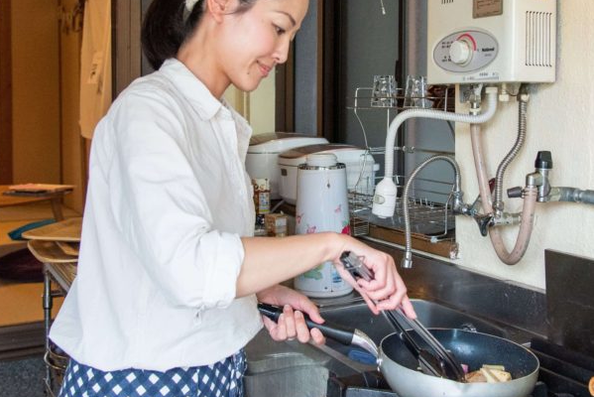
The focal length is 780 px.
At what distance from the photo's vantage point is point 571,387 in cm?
135

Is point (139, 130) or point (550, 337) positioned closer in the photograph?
point (139, 130)

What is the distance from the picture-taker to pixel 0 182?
7.37 metres

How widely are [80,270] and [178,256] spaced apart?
33 centimetres

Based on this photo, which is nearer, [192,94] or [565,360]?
[192,94]

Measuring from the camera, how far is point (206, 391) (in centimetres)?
123

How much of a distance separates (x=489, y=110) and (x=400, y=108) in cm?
57

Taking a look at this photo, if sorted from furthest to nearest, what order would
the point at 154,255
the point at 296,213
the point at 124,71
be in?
the point at 124,71 > the point at 296,213 > the point at 154,255

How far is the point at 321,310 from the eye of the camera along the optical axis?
76.6 inches

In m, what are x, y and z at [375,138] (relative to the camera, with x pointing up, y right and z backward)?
(0.20, 0.26, -2.61)

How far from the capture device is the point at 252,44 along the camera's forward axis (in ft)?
3.80

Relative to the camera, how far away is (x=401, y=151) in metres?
2.37

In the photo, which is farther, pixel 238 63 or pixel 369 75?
pixel 369 75

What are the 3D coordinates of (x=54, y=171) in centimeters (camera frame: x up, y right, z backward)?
(26, -230, -753)

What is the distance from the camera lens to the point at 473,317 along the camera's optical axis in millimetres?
1776

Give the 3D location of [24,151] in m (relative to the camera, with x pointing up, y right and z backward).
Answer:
(0.44, -2.53, -7.39)

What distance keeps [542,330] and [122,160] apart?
1.02m

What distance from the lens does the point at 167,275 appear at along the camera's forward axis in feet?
3.03

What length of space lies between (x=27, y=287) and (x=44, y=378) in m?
1.23

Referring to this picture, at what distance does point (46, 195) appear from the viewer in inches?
175

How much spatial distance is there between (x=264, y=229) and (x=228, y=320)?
1241 millimetres

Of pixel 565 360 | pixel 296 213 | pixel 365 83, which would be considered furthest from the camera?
pixel 365 83

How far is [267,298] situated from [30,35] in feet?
21.7
